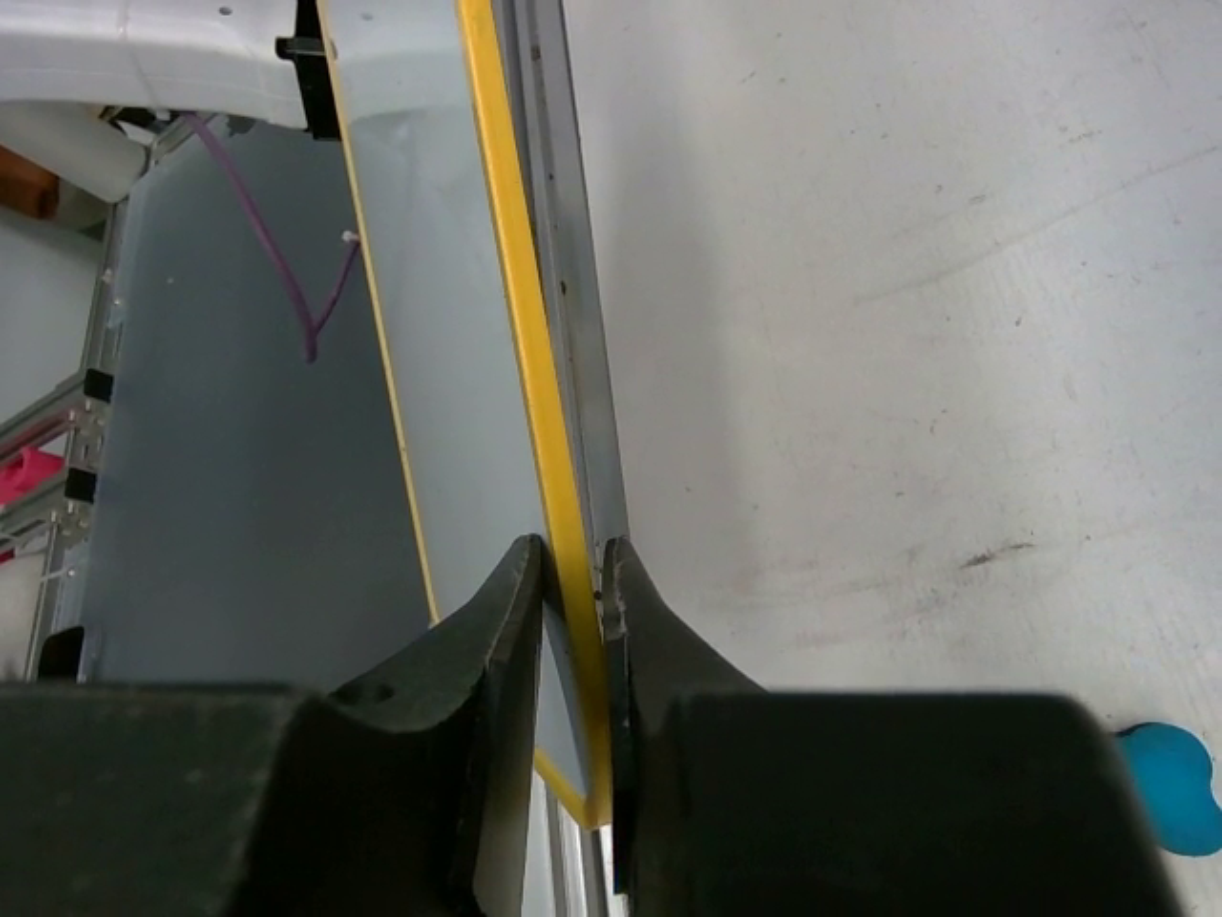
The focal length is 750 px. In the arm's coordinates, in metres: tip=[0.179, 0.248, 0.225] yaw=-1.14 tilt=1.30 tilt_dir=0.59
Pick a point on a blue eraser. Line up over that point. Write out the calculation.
Blue eraser: at (1169, 763)
Spot straight below the gripper: (835, 667)
Offset right in the picture ~ 0.109 m
Offset up in the picture ~ -0.038 m
Picture right, in the arm's axes = (cos(yaw), sin(yaw)) = (cos(-1.14), sin(-1.14)) = (0.418, -0.909)
Picture up, in the arm's axes = (-sin(yaw), cos(yaw)) = (0.909, 0.418)
Move = offset right * picture right + offset up * picture up = 0.109 * (0.418, -0.909) + (-0.038) * (0.909, 0.418) = (0.011, -0.115) m
Target = tip + move = (0.179, 0.248) + (0.011, -0.115) = (0.190, 0.133) m
Length of the move = sqrt(0.011**2 + (-0.115)**2) = 0.116 m
Lined up to begin with (within 0.02 m)? 0.116 >= 0.02, so no
